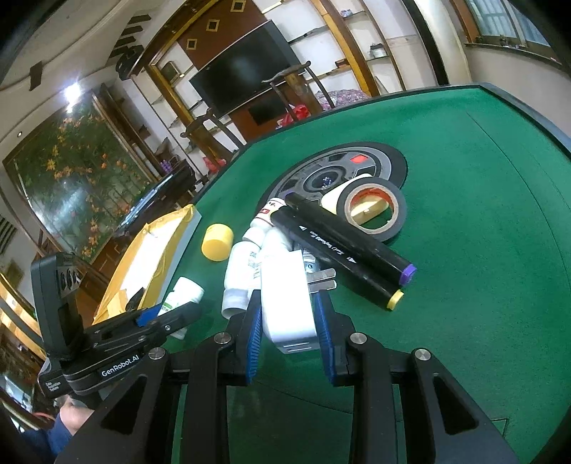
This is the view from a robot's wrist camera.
distance camera to pixel (367, 365)	6.1cm
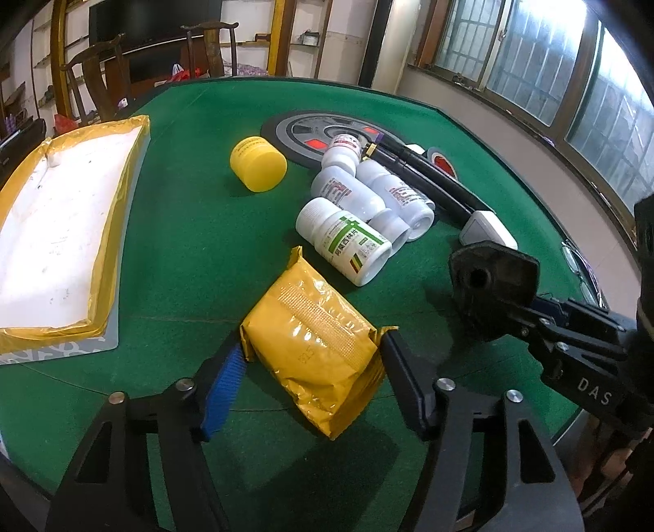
distance camera to pixel (321, 483)	8.9cm
